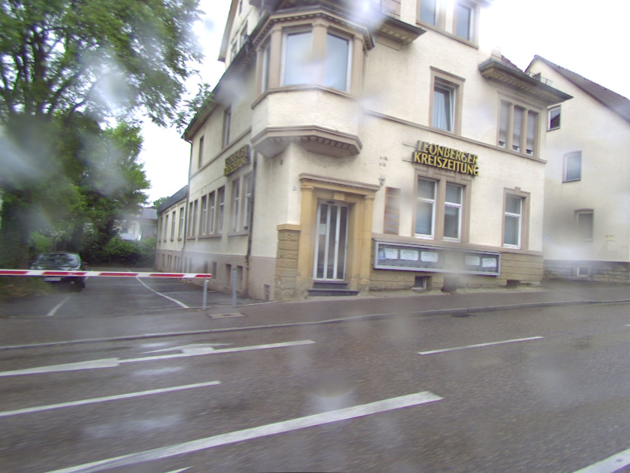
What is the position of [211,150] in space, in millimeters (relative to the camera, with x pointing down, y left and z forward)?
(-3978, 5019, 18567)

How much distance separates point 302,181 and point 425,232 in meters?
4.99

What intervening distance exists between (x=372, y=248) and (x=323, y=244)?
1.49m

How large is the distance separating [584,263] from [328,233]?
49.9ft

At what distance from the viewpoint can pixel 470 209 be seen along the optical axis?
1377 centimetres

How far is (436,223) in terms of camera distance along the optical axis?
12994mm

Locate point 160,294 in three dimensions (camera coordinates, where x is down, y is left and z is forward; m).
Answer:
(1.25, 3.49, 8.64)

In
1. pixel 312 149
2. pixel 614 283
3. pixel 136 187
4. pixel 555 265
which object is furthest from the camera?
pixel 136 187

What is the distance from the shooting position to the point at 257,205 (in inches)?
477

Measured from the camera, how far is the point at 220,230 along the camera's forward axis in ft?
52.3

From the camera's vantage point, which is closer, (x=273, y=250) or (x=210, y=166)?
(x=273, y=250)

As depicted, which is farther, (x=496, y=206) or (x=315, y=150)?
(x=496, y=206)

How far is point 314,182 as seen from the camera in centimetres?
1058

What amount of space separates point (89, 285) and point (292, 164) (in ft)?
18.3

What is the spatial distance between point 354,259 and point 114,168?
29704 mm

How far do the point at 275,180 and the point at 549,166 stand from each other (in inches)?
718

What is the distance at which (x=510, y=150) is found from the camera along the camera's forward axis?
48.5 ft

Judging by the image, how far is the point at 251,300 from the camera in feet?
33.1

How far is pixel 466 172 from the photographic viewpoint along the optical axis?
44.6 feet

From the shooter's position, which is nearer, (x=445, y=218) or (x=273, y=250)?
(x=273, y=250)

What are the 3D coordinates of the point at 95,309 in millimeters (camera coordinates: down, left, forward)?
(1506, 4716, 8174)

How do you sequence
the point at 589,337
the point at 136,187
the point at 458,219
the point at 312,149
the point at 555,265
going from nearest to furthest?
the point at 312,149, the point at 458,219, the point at 589,337, the point at 555,265, the point at 136,187

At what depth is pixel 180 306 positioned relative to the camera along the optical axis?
29.3 ft
